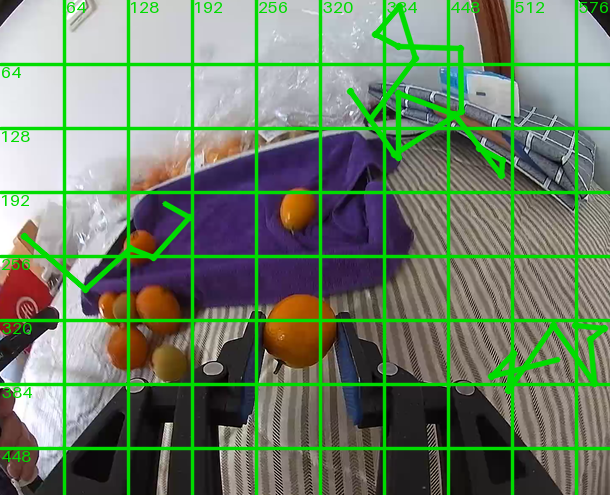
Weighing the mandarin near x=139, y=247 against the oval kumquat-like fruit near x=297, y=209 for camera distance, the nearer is the oval kumquat-like fruit.
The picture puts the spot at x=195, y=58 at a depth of 36.8 cm.
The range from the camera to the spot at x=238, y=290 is 18.1 cm.
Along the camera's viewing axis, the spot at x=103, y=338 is 21.1 cm out.
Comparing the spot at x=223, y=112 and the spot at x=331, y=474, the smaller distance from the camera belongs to the spot at x=331, y=474.
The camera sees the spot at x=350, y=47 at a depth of 25.1 cm.
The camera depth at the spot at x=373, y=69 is 28.1 cm.
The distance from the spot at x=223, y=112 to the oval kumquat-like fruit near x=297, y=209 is 33.6 cm.
